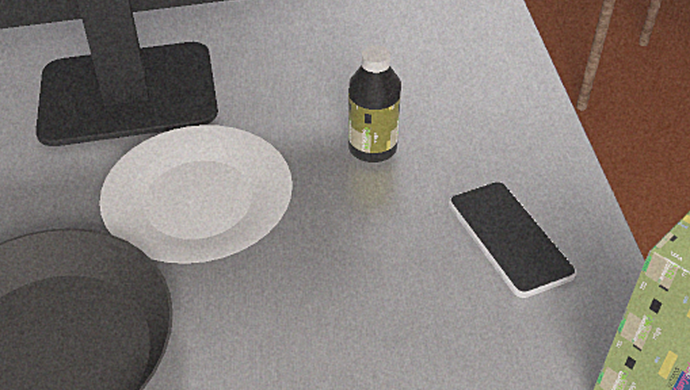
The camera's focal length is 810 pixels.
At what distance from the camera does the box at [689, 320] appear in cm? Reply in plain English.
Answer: The estimated depth of the box at [689, 320] from the camera is 58.0 centimeters.
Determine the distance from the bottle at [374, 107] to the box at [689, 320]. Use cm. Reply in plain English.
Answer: Measured in 3D, the distance from the bottle at [374, 107] to the box at [689, 320] is 39.2 centimeters.
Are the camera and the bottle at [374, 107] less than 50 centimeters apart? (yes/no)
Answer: No
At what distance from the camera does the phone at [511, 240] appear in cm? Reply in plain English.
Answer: The photo places the phone at [511, 240] at a depth of 83.1 centimeters.
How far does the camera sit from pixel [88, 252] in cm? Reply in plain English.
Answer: The range from the camera to pixel [88, 252] is 79.1 centimeters.
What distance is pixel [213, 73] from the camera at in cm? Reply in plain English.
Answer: Pixel [213, 73] lies at roughly 103.5 centimeters from the camera.
